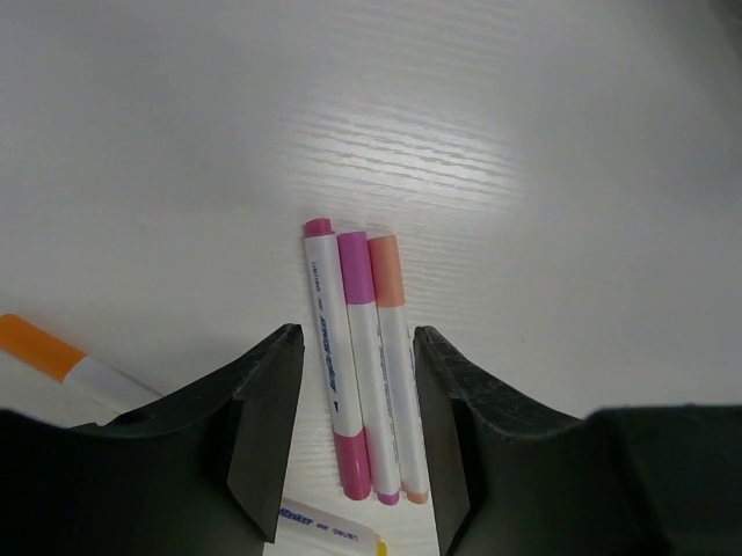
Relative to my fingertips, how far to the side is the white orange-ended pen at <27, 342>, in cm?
left by 11.8 cm
